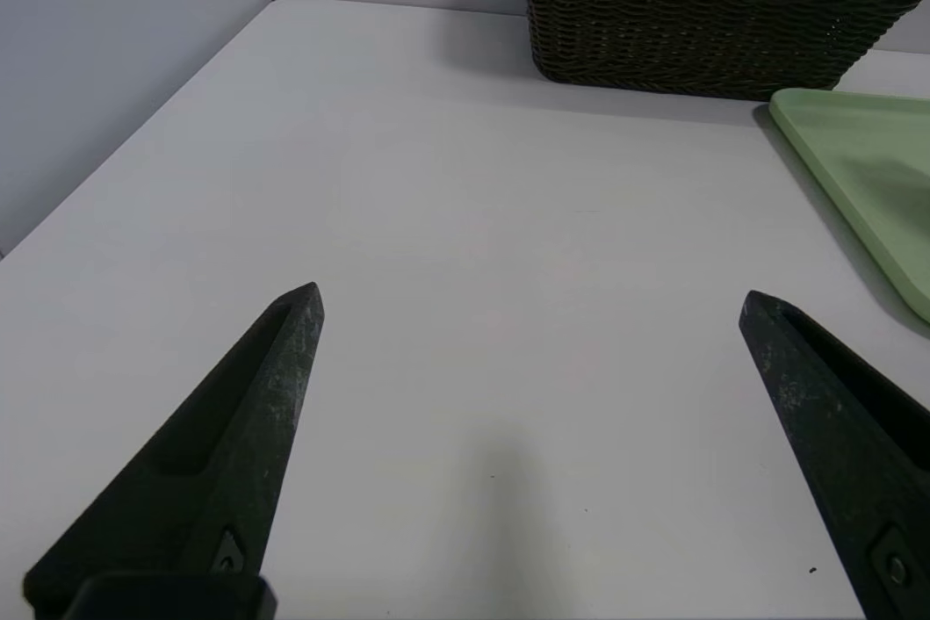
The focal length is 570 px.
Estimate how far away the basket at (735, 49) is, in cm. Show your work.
Physical size ≈ 24.3 cm
Edge pixels: (532, 50), (868, 50)
Size in the image = 868 - 532 = 336 px
Distance = focal length × physical size / size in the image = 570 × 24.3 / 336 = 41.2 cm
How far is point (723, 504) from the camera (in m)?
0.191
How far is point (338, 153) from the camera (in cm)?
34.2
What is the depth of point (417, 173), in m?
0.332
